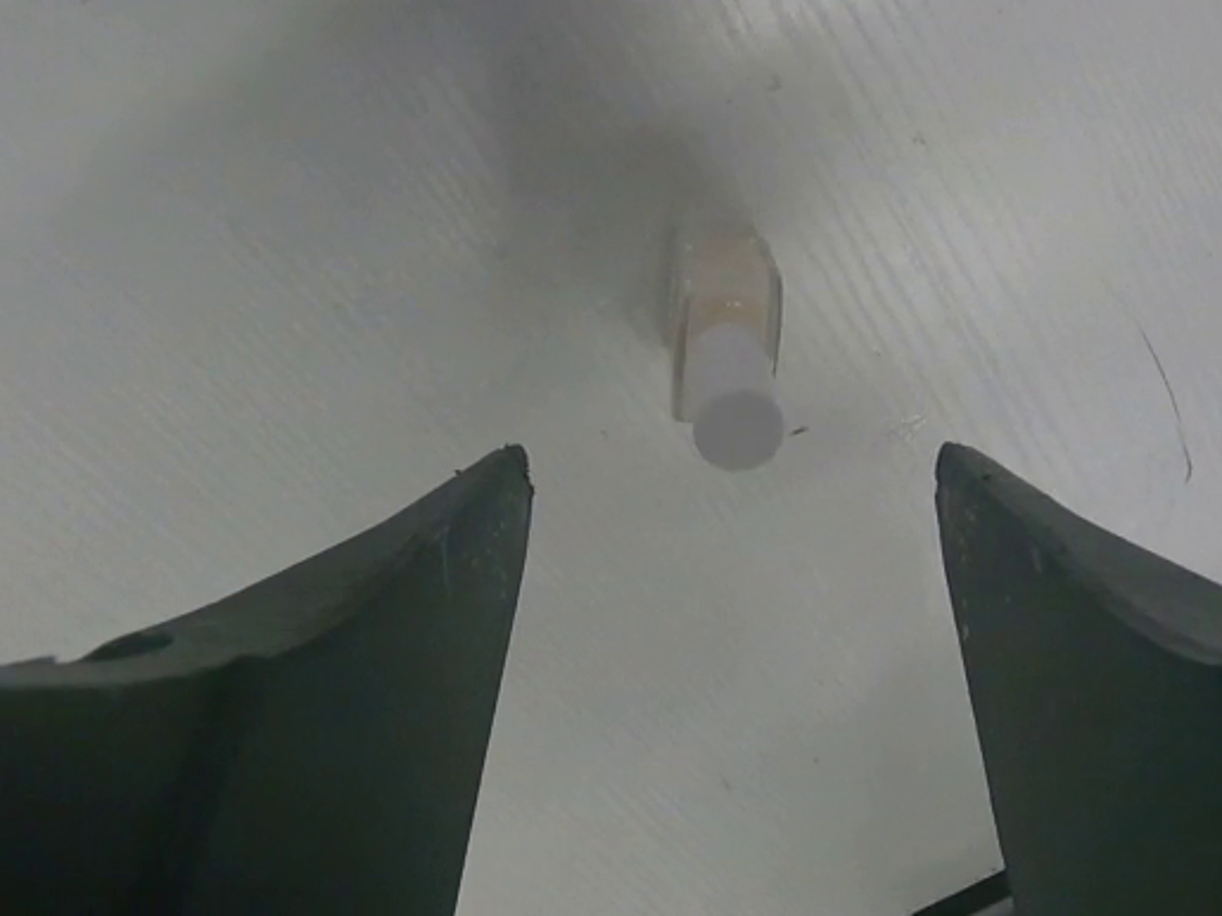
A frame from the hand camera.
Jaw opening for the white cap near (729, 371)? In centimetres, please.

Approximately 1.4 cm.

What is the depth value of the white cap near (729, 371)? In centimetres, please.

Roughly 16.1 cm.

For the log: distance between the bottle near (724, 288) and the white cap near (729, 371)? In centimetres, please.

Around 3.1 cm, point to point.

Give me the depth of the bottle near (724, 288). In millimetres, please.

Maybe 187 mm.

